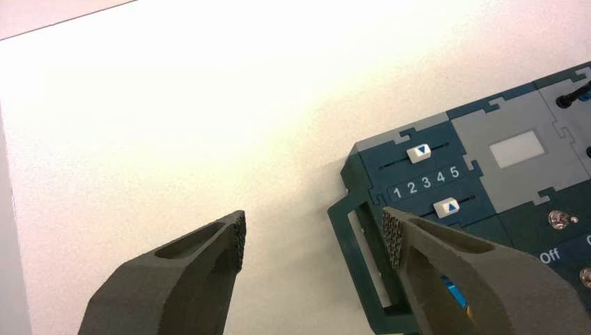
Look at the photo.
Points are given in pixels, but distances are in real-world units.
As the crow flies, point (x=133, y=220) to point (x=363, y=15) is forty-two centimetres.
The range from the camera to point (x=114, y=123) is forty-one centimetres.
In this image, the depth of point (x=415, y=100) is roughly forty centimetres.
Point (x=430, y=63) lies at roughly forty-two centimetres from the camera.
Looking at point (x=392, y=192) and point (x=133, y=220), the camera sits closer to point (x=392, y=192).
